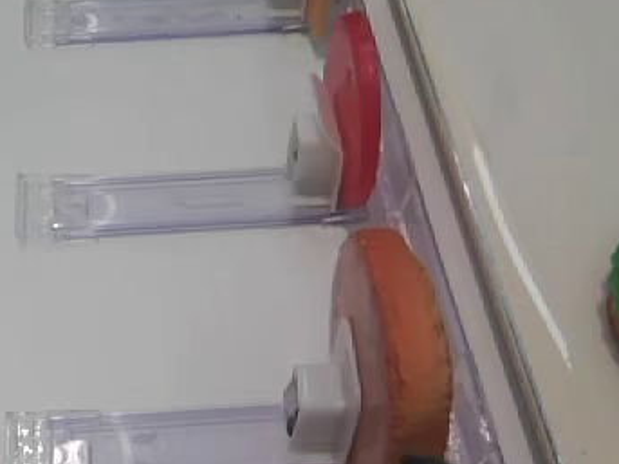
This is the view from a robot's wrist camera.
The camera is 31.4 cm above the table.
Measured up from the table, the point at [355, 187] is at 3.6 cm.
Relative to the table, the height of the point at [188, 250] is 0.0 cm.
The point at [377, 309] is 9.3 cm above the table.
